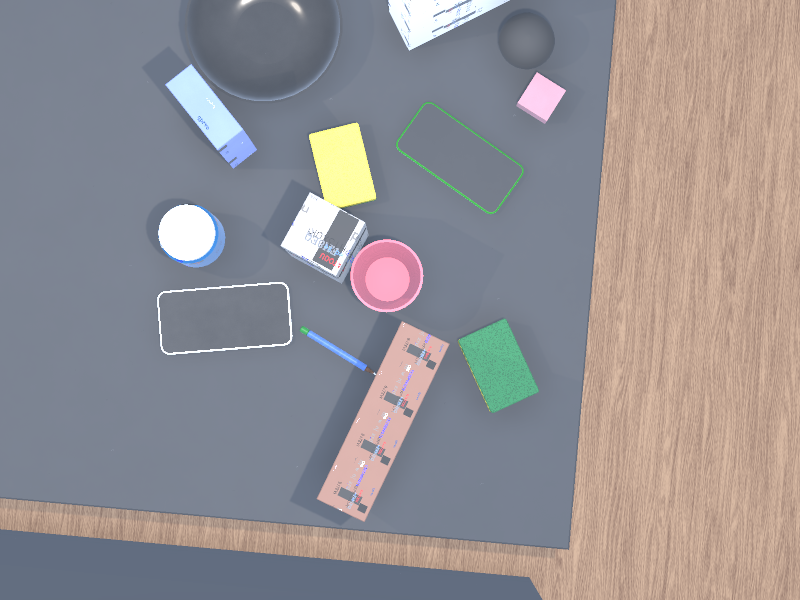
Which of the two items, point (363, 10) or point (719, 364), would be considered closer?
point (363, 10)

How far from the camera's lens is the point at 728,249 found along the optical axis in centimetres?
288.0

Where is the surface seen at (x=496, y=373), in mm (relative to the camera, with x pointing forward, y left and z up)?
(2143, -113, -86)

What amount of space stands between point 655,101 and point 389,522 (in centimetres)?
101.0

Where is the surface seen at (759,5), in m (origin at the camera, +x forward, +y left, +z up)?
(2.894, -0.570, 0.467)

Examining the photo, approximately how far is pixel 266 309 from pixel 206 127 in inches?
10.67

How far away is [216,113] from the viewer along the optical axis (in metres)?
2.002

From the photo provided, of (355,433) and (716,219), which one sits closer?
(355,433)

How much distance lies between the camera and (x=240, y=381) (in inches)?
85.85

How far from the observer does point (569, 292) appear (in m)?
2.184

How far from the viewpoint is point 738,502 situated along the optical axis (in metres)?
2.865

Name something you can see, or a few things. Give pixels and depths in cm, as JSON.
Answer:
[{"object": "box", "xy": [211, 116], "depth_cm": 200.2}, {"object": "phone", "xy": [224, 318], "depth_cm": 217.5}]

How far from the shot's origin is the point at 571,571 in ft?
9.390

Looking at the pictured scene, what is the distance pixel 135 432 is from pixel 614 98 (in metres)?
1.078

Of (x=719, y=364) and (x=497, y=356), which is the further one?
(x=719, y=364)

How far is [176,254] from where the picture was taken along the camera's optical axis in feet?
6.822

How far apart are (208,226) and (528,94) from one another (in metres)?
0.413

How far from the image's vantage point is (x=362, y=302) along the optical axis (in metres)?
2.094
